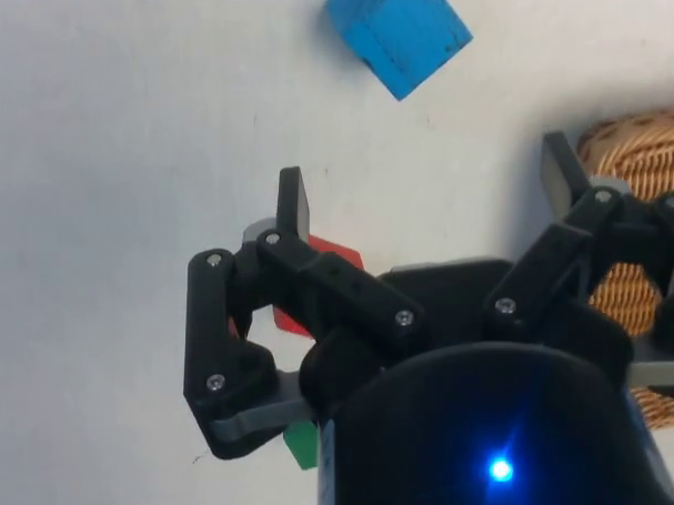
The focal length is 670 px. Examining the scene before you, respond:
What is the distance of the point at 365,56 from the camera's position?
0.337 metres

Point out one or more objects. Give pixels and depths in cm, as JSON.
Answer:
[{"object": "blue cube", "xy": [398, 31], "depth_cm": 33.1}, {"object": "brown wicker basket", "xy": [644, 184], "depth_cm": 46.2}]

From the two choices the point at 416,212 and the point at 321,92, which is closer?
the point at 321,92

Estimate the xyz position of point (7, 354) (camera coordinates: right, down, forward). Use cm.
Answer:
(-23.8, 7.4, 49.2)

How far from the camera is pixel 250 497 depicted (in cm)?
65.5

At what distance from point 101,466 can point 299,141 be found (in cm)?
35.7

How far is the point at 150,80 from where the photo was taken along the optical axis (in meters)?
0.380

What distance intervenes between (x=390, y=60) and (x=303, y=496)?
18.69 inches

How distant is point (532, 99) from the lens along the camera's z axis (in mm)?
425

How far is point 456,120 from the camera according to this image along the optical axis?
42.5 centimetres

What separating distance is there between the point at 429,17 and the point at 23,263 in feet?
0.980

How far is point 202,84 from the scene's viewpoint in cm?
38.5

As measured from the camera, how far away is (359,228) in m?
0.467

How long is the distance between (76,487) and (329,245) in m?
0.340

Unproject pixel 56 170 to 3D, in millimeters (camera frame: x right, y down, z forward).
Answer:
(-167, -49, 405)

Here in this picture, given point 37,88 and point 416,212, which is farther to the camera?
point 416,212

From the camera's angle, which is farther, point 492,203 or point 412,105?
point 492,203

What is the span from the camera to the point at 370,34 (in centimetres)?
33.1
